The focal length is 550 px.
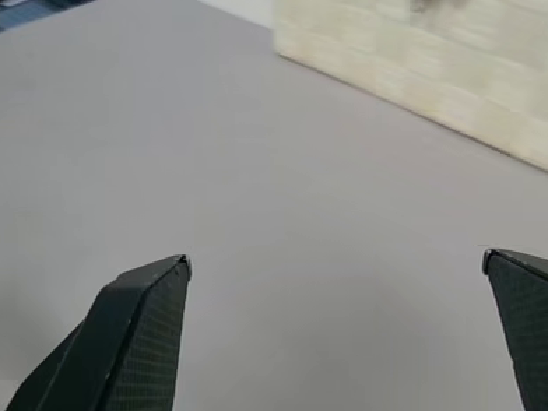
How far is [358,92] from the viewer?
453 millimetres

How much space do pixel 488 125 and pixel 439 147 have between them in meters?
0.037

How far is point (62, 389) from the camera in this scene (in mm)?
64

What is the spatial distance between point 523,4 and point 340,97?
15.3 cm

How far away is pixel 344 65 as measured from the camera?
0.455 metres

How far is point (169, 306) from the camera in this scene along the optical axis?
0.089 m

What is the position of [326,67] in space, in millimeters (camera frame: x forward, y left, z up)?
(470, -45, 116)

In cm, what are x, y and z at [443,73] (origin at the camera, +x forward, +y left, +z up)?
(39.4, -12.1, 9.4)

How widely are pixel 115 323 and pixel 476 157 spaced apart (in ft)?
1.157

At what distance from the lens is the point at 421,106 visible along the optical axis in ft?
1.376

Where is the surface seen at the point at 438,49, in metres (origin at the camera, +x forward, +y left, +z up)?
(0.389, -0.116, 0.109)

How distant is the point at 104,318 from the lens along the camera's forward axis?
0.073 meters

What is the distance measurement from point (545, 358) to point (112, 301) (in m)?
0.064

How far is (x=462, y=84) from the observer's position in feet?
1.273

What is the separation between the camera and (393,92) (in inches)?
17.01

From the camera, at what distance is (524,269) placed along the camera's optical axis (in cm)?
8.9
